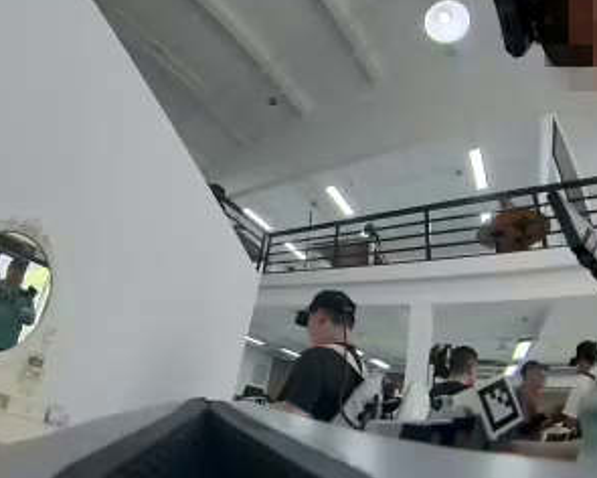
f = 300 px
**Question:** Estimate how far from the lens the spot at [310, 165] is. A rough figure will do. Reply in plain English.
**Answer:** In camera coordinates, the spot at [310, 165] has a depth of 597 centimeters.

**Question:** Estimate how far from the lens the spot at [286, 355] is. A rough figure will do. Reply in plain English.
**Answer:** In camera coordinates, the spot at [286, 355] has a depth of 631 centimeters.

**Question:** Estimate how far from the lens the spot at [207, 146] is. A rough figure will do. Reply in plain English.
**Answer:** In camera coordinates, the spot at [207, 146] has a depth of 662 centimeters.

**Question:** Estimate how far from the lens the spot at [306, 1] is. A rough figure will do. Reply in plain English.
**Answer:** In camera coordinates, the spot at [306, 1] has a depth of 436 centimeters.

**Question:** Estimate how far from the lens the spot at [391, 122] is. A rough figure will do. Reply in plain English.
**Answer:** In camera coordinates, the spot at [391, 122] has a depth of 552 centimeters.

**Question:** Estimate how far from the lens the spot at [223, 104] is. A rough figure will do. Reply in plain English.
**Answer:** In camera coordinates, the spot at [223, 104] has a depth of 579 centimeters.

